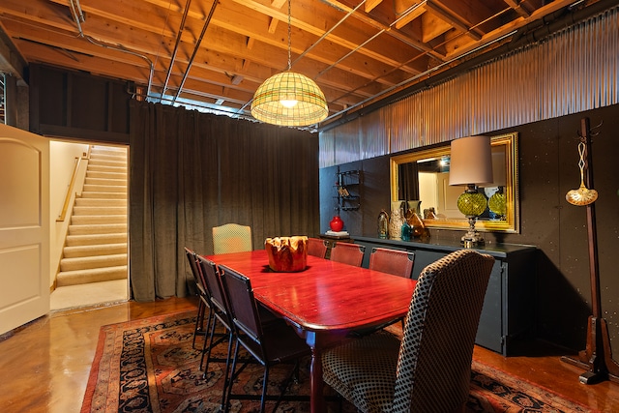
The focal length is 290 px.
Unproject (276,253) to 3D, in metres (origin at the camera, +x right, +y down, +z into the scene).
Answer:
(-0.24, 0.34, 2.12)

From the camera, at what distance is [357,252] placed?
8.27 feet

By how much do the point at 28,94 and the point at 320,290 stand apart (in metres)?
4.02

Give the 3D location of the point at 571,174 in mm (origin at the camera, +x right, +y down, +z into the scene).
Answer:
(2074, -253, 2311)

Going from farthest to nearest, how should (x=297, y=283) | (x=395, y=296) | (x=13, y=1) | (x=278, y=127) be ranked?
1. (x=278, y=127)
2. (x=13, y=1)
3. (x=297, y=283)
4. (x=395, y=296)

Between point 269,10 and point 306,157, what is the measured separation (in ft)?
9.74

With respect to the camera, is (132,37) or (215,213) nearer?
(132,37)

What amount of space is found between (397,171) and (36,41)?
407 cm

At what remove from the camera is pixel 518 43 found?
2518 mm

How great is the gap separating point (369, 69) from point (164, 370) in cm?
364

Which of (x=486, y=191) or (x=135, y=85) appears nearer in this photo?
(x=486, y=191)

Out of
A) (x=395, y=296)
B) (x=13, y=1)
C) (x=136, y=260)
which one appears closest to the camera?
(x=395, y=296)

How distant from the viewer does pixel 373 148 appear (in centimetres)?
420

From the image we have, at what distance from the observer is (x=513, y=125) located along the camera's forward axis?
2639mm

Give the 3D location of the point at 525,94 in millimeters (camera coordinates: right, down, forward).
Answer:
(1890, -981, 2549)

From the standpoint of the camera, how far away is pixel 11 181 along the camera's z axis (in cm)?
285

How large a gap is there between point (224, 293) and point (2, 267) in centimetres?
267

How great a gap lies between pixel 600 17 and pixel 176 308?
4.75 m

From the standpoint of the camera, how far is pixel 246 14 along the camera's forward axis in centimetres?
260

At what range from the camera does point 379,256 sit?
7.45 ft

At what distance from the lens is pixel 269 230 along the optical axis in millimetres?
4812

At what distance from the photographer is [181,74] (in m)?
3.56

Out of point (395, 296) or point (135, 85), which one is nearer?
point (395, 296)
